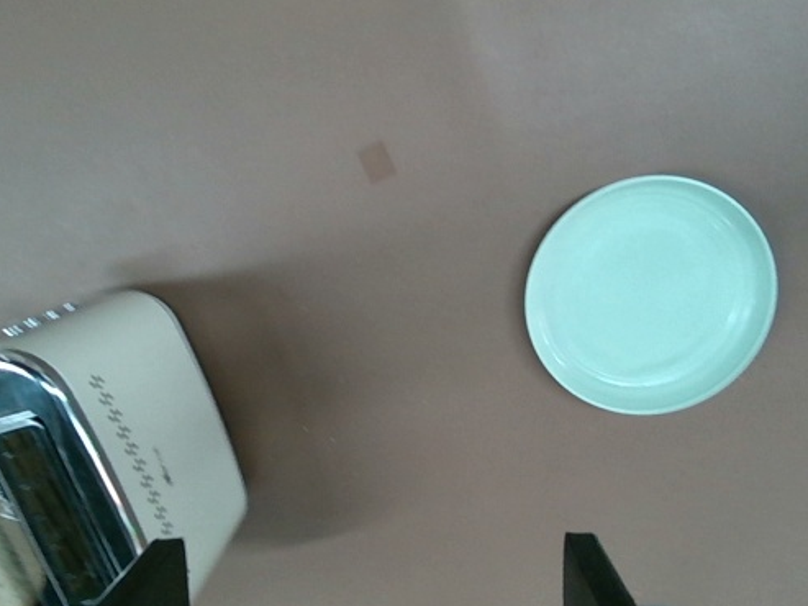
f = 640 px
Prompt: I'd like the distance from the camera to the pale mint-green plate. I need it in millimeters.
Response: 526

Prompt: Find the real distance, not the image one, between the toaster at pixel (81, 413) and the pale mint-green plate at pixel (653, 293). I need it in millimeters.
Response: 436

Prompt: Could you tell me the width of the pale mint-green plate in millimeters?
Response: 199

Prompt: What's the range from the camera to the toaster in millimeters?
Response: 406

